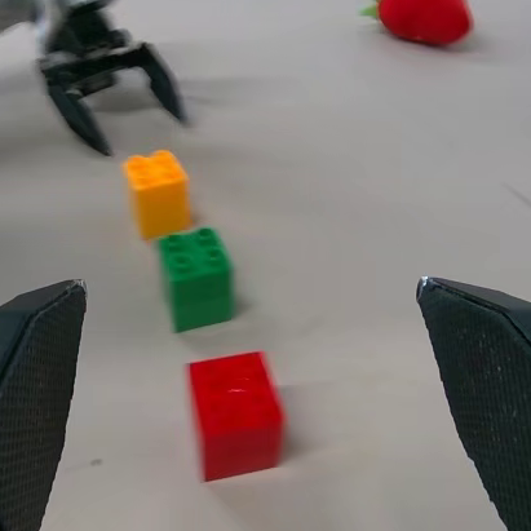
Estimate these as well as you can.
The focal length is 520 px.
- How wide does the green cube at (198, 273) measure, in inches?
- 1.2 in
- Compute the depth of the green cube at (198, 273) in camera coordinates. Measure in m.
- 0.231 m
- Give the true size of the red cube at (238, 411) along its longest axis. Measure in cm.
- 4.4 cm
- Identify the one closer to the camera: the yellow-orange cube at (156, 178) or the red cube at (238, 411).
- the red cube
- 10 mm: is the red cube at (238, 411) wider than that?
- yes
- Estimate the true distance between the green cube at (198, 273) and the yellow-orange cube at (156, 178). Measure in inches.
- 3.1 in
